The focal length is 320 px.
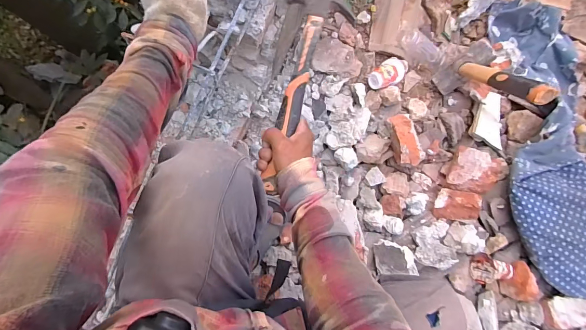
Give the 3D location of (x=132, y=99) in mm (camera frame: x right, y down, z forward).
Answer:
(-167, -69, 334)

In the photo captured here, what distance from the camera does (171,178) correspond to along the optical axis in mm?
333

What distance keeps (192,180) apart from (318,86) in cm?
53.3

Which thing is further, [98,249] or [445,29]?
[445,29]

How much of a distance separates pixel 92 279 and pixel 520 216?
804 mm

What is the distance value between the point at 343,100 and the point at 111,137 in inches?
22.01

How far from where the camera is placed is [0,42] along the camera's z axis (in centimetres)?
129.5

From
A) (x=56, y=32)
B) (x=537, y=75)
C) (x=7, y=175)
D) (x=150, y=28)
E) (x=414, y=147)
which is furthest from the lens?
(x=56, y=32)

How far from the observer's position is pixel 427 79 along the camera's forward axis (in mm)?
840

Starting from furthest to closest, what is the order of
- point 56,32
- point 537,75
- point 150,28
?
point 56,32 → point 537,75 → point 150,28

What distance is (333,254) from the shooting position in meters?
0.393

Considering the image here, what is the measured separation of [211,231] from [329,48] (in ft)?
2.005

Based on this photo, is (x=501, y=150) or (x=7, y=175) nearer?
(x=7, y=175)

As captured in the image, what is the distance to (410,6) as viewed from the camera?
31.60 inches

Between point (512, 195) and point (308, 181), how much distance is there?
56.3cm

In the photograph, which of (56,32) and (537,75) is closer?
(537,75)

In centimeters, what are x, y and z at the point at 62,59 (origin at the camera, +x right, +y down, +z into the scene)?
(-90.9, -41.9, 127.9)

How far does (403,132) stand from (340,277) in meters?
0.461

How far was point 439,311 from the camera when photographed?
0.468 meters

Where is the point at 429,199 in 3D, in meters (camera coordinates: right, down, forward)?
(0.340, 0.084, 0.776)

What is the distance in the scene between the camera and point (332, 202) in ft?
1.379

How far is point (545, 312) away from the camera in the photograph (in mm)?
681

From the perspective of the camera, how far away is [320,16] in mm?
471
